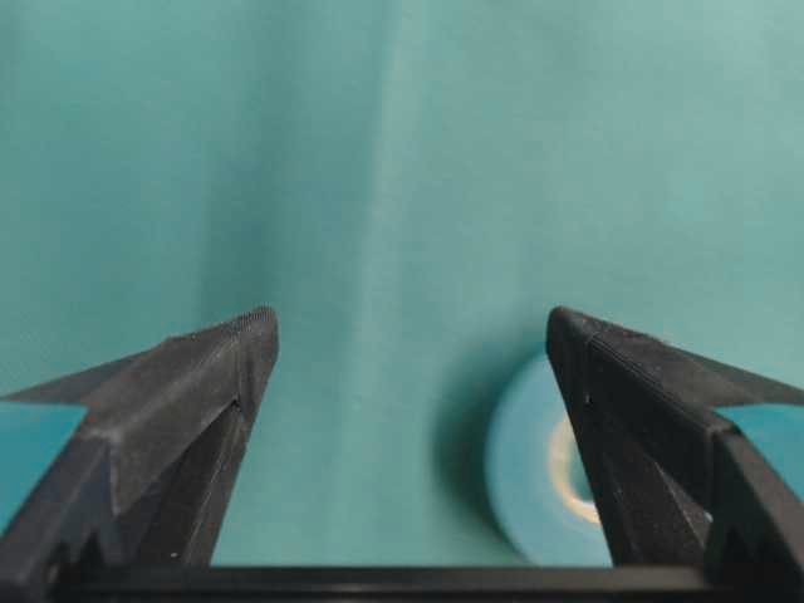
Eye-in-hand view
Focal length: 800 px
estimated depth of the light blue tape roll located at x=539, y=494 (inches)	9
